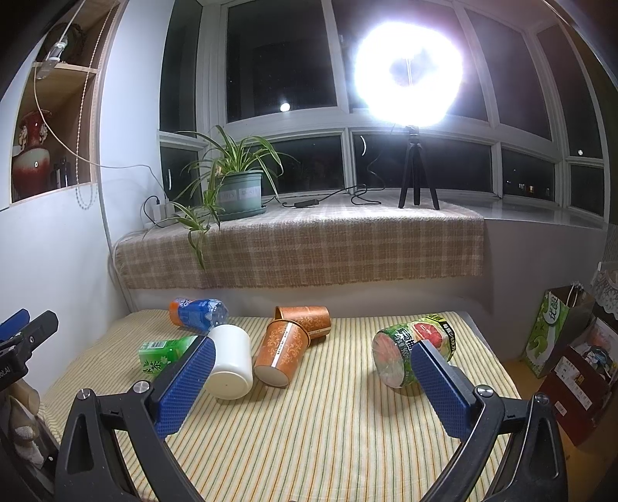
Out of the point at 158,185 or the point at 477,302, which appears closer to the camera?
the point at 477,302

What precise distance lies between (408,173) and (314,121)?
2.462 ft

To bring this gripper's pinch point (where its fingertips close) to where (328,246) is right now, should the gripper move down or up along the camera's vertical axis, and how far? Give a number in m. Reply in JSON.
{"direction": "up", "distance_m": 0.072}

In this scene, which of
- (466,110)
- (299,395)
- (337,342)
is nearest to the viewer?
(299,395)

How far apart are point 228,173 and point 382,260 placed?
403 millimetres

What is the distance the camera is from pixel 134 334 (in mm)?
418

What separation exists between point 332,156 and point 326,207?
0.717 m

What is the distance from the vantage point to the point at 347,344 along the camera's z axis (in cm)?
41.0

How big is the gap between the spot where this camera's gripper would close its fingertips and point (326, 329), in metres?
0.301

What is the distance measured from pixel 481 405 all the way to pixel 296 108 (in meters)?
1.279

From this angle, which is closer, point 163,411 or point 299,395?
point 163,411

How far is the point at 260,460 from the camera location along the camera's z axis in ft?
0.664

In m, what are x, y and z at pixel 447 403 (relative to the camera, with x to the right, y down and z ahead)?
(0.054, 0.054, 0.067)

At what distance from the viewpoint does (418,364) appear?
0.100m

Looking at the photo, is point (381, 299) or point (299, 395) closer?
point (299, 395)

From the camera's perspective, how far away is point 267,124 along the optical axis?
1.045 m

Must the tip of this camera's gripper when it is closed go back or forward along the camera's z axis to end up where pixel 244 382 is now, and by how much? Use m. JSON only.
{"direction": "forward", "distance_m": 0.159}

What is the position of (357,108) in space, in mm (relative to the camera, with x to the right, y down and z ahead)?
(250, -781, 988)

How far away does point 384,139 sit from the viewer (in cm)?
105.0

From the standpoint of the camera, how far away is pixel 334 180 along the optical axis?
1199mm

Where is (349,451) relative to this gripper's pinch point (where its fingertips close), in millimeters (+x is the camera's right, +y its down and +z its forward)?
(48, 182, 79)

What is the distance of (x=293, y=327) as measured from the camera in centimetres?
36.7

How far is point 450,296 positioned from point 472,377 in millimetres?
247

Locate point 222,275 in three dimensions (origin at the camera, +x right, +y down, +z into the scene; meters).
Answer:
(-0.191, 0.026, 0.511)

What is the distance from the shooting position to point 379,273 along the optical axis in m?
0.485

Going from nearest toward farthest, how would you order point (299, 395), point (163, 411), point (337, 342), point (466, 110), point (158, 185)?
point (163, 411)
point (299, 395)
point (337, 342)
point (158, 185)
point (466, 110)

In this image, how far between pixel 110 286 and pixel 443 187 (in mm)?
1515
